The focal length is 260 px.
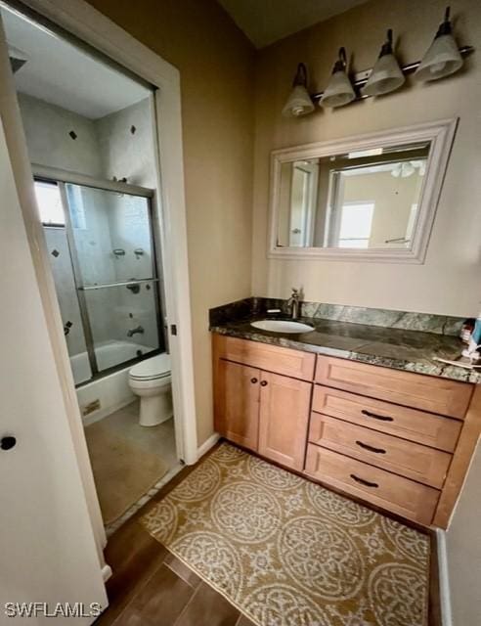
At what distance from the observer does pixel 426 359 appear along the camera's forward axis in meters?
1.13

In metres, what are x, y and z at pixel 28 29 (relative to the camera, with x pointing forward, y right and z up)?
(1.42, -1.18, 1.57)

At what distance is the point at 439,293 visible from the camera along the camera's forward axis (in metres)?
1.44

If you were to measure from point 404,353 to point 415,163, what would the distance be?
104 centimetres

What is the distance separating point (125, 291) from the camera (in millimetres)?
2791

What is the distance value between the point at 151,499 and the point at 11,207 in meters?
1.54

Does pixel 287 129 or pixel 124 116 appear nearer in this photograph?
pixel 287 129

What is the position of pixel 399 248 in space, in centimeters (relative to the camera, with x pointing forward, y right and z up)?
(149, 93, 37)

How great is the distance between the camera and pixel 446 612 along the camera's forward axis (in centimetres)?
94

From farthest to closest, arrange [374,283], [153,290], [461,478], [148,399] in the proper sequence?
1. [153,290]
2. [148,399]
3. [374,283]
4. [461,478]

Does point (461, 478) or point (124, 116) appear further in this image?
point (124, 116)

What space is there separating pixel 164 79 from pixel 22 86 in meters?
1.76

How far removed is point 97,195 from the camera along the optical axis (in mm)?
2504

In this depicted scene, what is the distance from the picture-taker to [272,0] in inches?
51.3

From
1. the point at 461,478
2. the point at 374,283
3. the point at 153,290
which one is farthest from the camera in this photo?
the point at 153,290

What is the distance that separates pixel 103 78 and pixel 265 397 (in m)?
2.54

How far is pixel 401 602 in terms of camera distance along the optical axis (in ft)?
3.37

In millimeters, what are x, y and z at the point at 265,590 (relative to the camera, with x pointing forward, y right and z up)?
(1052, 103, -1141)

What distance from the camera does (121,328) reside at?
2854 millimetres

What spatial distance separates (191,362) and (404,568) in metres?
1.37

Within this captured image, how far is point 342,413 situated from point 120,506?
1303 mm

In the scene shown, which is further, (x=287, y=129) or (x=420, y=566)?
(x=287, y=129)

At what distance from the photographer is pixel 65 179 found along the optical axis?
7.07 ft
